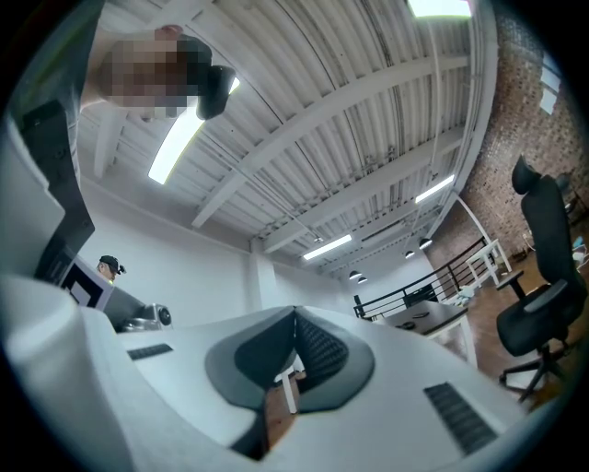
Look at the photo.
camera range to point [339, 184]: 2.43 m.
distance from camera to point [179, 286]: 1.59 m.
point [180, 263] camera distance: 1.75 m.
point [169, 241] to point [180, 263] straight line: 0.37 m.
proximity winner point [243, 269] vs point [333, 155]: Point [333, 155].
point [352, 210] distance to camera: 3.18 m.
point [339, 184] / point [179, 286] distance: 3.11 m.
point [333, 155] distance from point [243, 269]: 2.71 m.
